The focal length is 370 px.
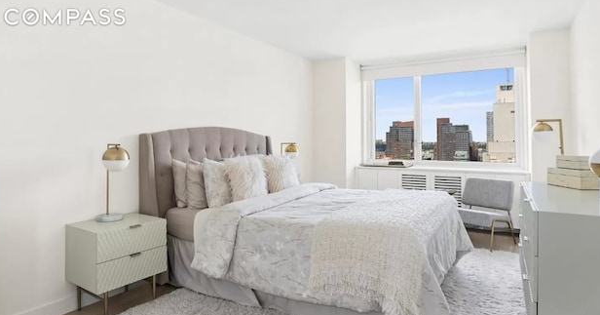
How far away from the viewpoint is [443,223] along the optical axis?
8.76ft

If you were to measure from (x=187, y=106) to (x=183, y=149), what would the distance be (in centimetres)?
45

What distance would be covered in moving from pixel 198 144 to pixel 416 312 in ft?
8.14

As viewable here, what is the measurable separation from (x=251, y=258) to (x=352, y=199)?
1.12m

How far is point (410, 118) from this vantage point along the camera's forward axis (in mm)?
5726

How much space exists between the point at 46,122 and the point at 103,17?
0.95 meters

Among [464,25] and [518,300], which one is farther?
[464,25]

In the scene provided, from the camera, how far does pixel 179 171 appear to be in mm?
3192

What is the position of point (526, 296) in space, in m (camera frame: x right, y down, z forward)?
(1.36, 0.84, 2.20)

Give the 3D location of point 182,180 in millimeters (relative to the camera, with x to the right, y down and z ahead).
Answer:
(-1017, 203, 3178)

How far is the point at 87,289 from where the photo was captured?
2428mm

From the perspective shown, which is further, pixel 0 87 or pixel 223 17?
pixel 223 17

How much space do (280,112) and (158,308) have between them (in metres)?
2.96

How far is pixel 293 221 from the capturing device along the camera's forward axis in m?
2.37

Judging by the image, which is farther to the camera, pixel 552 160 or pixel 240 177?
pixel 552 160

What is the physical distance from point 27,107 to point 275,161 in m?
2.03

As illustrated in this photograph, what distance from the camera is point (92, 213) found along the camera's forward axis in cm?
278

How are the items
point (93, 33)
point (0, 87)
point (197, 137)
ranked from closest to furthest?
point (0, 87), point (93, 33), point (197, 137)

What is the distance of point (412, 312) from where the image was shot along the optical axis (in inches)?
73.0

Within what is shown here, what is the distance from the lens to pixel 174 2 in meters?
3.26

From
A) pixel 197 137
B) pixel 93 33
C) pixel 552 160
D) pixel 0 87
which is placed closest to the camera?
pixel 0 87

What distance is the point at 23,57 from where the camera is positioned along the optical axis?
239 cm

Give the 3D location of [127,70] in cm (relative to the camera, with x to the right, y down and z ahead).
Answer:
(-142, -71, 301)
